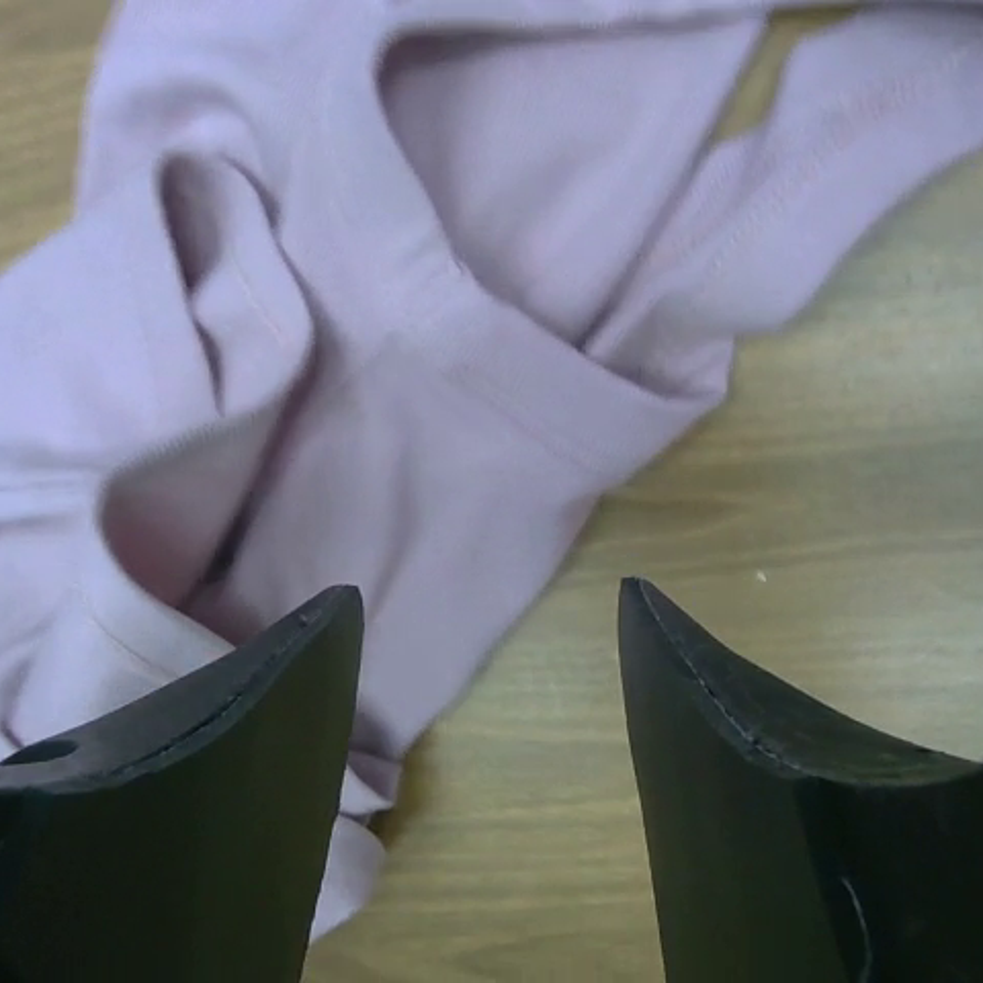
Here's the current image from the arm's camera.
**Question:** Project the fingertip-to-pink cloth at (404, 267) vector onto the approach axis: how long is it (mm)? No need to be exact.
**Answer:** ~117 mm.

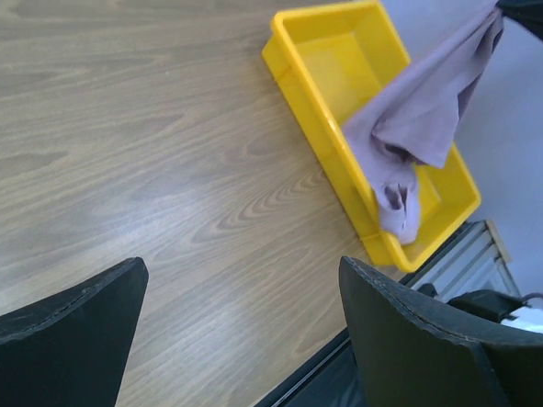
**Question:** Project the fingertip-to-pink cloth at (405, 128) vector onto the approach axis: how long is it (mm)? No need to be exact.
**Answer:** ~344 mm.

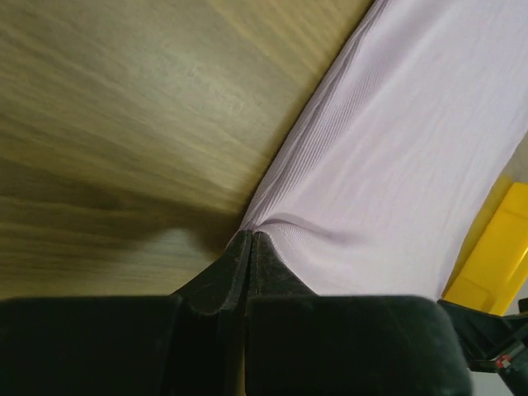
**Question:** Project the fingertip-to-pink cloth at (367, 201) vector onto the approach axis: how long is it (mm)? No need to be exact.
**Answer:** ~70 mm.

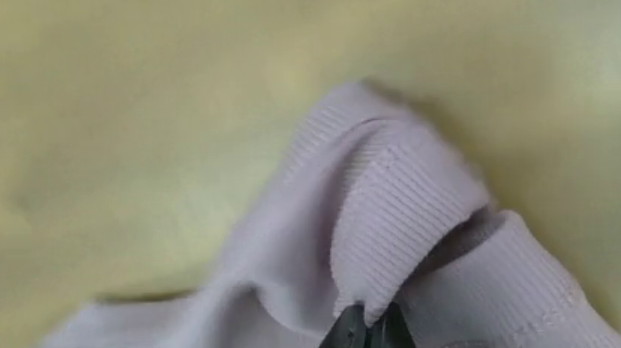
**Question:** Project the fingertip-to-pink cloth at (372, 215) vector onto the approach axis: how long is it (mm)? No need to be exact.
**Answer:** ~17 mm.

